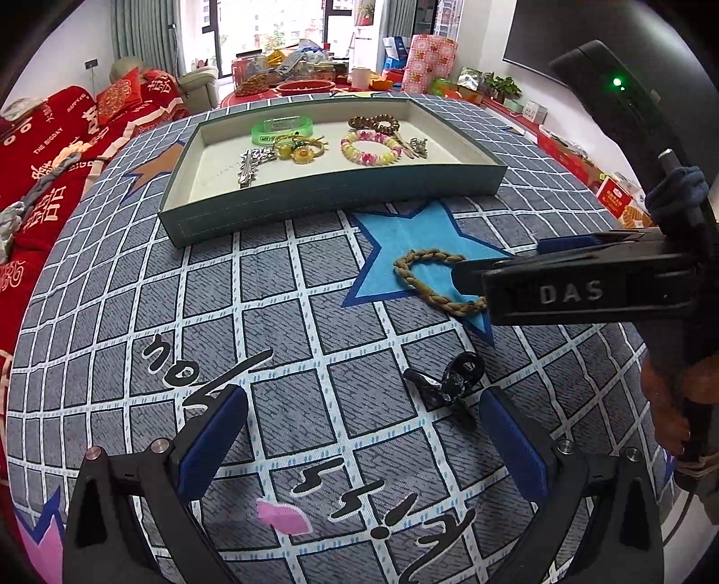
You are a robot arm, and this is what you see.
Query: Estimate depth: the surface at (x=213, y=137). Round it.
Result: About 27 cm.
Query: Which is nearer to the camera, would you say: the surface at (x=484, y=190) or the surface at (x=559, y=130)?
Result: The surface at (x=484, y=190).
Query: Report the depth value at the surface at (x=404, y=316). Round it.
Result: About 15 cm.
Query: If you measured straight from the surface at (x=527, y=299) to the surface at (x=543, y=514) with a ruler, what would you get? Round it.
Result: About 7 cm.
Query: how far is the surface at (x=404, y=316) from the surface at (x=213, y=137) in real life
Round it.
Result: About 33 cm.
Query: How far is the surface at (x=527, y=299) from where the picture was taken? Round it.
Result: About 8 cm.
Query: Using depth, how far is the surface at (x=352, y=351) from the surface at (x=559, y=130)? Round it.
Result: About 232 cm.
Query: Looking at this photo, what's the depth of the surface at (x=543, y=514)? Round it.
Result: About 4 cm.
